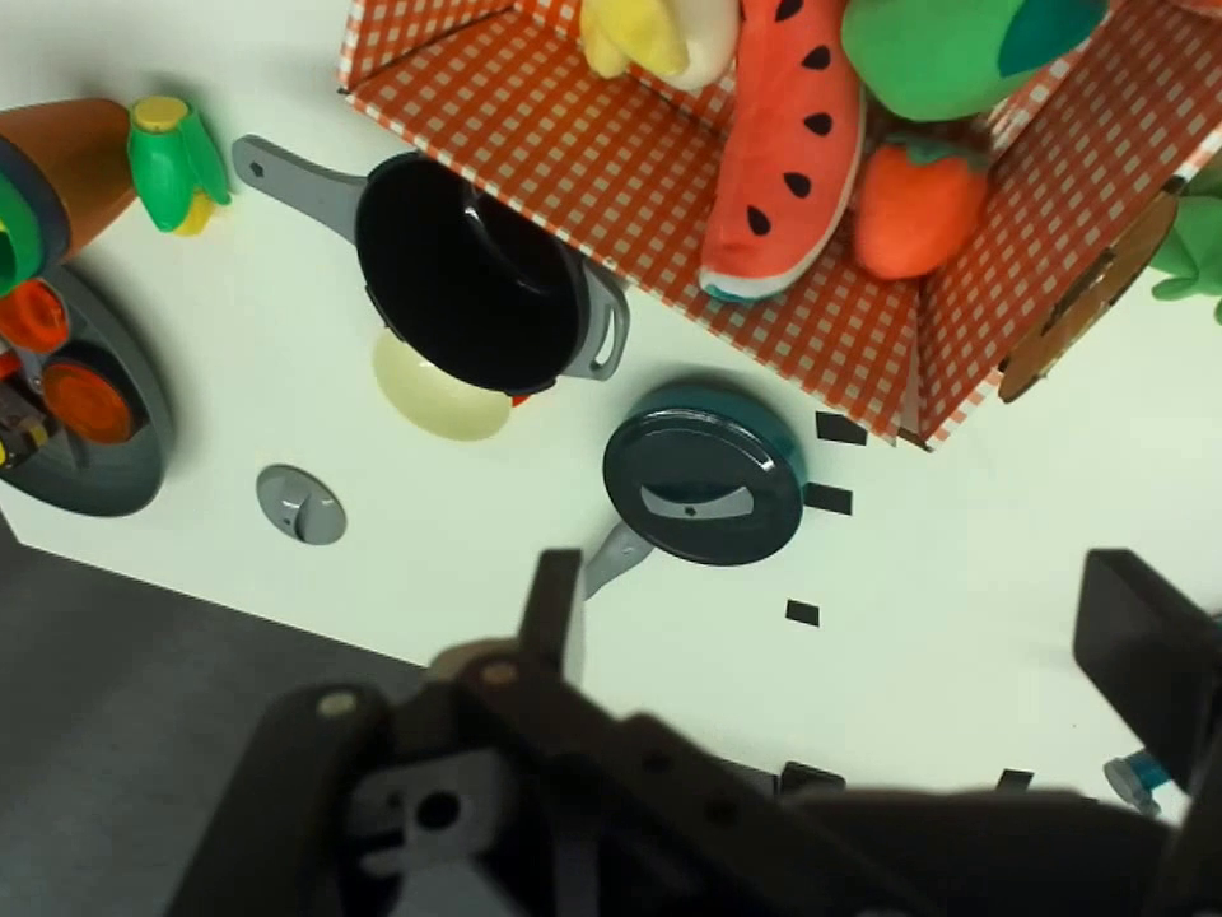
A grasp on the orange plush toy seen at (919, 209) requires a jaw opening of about 48 mm.
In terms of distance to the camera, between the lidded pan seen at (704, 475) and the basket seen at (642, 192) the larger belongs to the lidded pan.
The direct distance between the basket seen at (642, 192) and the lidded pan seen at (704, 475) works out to 170 mm.
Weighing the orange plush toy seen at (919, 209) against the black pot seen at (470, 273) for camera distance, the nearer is the orange plush toy.
